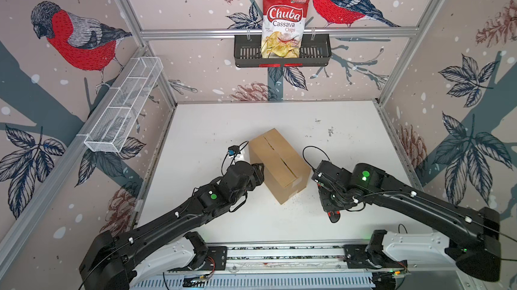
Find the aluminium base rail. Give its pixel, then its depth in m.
(244, 267), 0.732 m
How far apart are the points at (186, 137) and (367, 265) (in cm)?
90.9
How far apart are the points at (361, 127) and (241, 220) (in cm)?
73.6
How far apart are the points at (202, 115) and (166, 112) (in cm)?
22.4
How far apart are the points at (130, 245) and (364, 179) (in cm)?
50.5
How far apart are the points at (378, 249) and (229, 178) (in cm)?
48.3
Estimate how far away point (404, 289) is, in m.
0.69
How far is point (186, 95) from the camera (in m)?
1.24
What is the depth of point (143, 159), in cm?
101.0
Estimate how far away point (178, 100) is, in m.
1.27
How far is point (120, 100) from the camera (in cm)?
79.7
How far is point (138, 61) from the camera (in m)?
0.90
